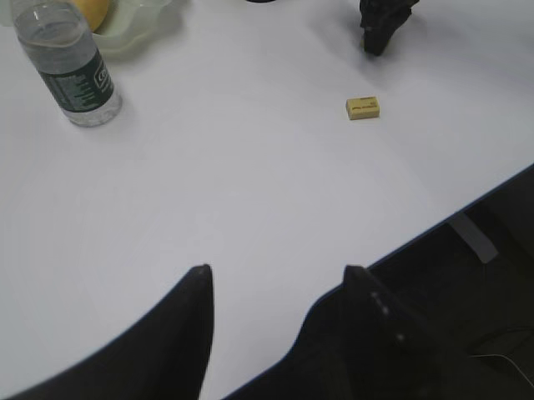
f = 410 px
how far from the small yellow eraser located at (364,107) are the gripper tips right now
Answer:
Around 0.356 metres
